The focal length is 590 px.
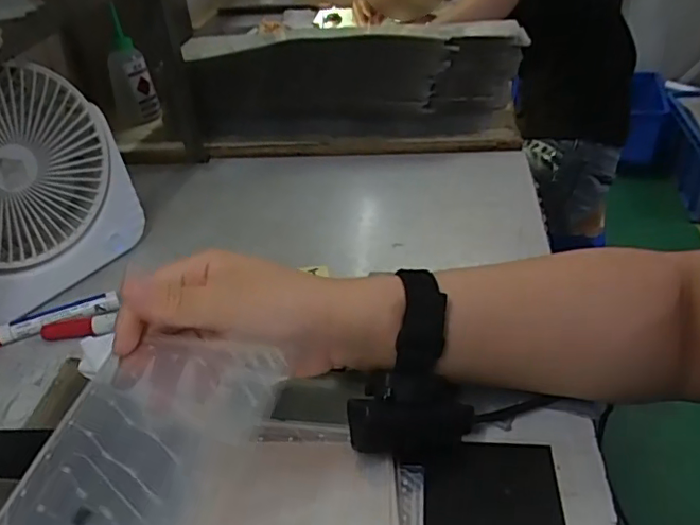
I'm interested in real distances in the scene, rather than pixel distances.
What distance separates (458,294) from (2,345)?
37.5 centimetres

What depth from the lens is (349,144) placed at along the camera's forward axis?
76.0cm

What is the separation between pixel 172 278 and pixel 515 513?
0.754 feet

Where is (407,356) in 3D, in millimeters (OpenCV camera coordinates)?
(34, 55, 350)

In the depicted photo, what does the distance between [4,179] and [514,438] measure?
0.43 meters

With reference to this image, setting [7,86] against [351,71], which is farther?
[351,71]

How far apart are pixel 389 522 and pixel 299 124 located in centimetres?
58.1

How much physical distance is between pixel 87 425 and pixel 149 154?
563mm

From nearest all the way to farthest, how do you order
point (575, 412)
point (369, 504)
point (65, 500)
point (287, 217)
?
point (65, 500) < point (369, 504) < point (575, 412) < point (287, 217)

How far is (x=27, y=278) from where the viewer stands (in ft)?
1.65

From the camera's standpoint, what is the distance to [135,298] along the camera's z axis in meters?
0.30

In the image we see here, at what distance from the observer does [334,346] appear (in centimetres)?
33.8

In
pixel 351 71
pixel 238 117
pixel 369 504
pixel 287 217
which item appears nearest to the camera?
pixel 369 504

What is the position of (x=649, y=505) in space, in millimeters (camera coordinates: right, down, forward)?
(351, 285, 713)

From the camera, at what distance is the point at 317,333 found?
1.074 feet

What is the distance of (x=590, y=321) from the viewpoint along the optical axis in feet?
1.17

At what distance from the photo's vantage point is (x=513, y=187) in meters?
0.62

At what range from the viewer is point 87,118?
50.3 cm

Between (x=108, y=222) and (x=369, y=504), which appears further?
(x=108, y=222)

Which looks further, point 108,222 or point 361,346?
point 108,222

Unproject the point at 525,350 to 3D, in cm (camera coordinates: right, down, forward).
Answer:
(10.3, 5.2, 35.5)

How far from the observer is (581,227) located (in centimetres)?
123.8

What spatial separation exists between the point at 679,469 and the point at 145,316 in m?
0.67
